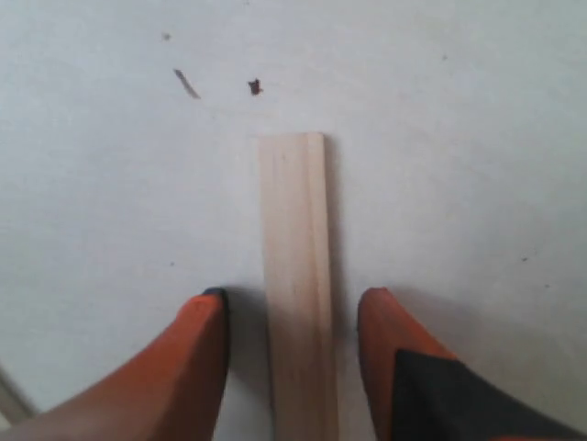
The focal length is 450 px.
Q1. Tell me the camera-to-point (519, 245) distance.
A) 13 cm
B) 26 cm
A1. A

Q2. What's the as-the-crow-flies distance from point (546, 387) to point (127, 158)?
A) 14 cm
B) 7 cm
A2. A

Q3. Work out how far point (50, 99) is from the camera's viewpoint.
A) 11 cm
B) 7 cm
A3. A

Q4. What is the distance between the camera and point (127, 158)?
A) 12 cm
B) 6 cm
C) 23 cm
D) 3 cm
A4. A

